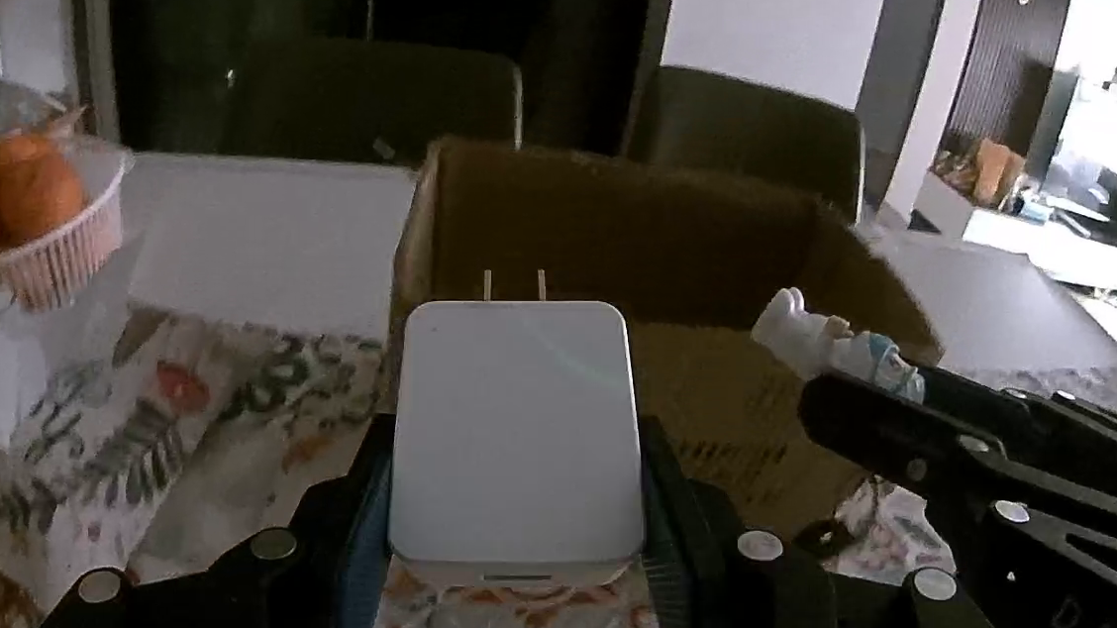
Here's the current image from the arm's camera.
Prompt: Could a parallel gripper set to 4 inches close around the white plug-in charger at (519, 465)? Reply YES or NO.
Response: YES

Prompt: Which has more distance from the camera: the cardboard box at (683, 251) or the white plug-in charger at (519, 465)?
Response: cardboard box

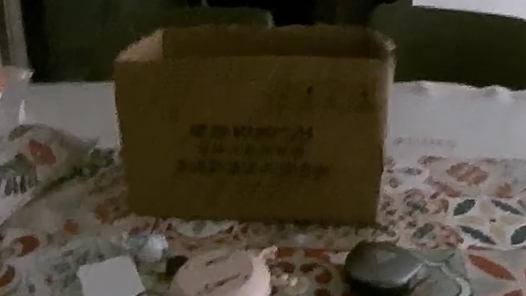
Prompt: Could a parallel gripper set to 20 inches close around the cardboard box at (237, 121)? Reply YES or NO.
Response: YES

